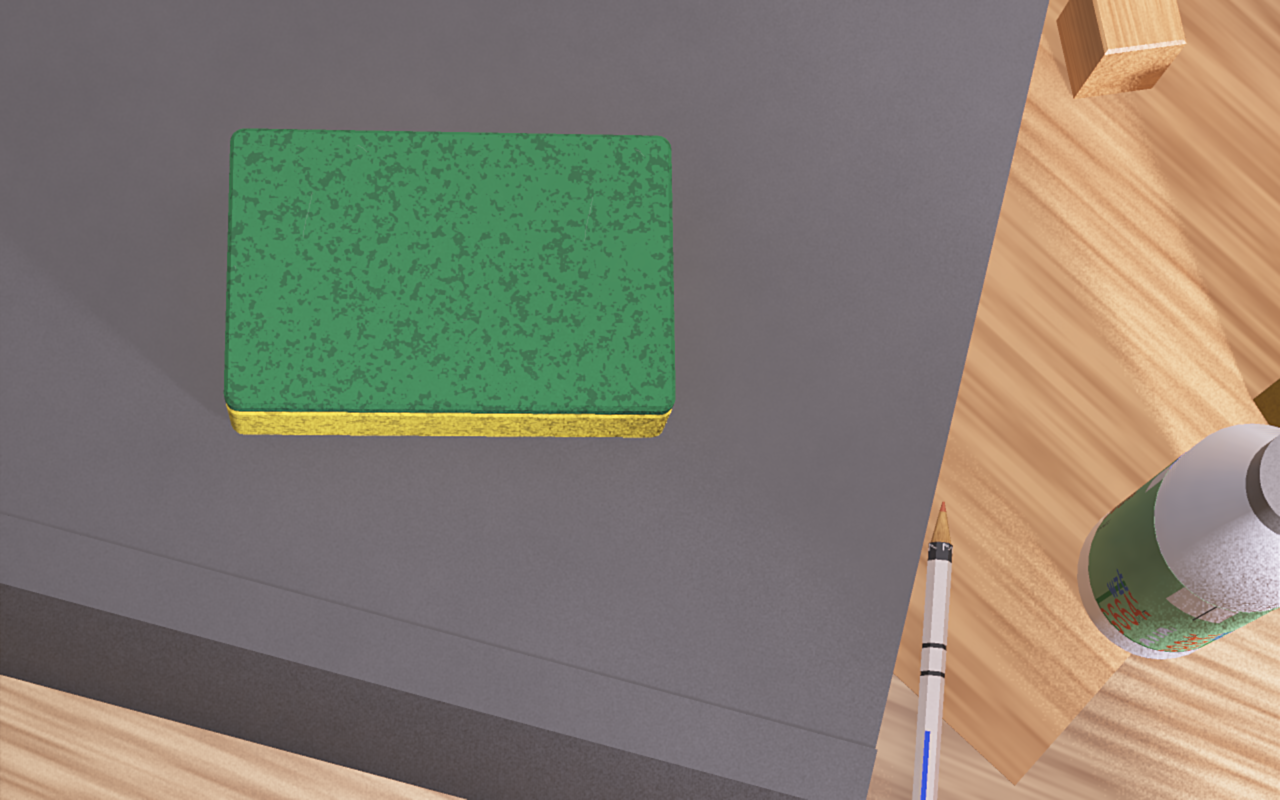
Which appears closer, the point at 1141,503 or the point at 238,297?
the point at 238,297

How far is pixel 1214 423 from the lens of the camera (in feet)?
2.96

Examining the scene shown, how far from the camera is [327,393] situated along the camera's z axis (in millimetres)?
630

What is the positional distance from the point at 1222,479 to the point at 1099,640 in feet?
0.43

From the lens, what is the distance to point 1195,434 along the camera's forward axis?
902mm

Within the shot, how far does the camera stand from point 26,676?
83.2cm

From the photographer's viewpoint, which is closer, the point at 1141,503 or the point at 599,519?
the point at 599,519

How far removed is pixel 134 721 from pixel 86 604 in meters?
0.21

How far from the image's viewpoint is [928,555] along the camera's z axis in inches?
34.61

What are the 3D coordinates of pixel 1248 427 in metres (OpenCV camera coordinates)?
(0.179, 0.008, 0.784)

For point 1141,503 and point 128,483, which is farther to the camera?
point 1141,503

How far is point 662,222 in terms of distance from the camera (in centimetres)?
64.8

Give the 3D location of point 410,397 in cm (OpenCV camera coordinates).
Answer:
(-5.4, -0.1, 63.2)

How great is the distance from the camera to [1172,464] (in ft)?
2.63

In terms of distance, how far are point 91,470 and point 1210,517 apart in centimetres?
31.9

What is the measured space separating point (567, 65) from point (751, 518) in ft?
0.42

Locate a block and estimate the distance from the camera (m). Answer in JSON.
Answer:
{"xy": [1118, 44], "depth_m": 0.886}

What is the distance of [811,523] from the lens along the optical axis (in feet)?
2.18
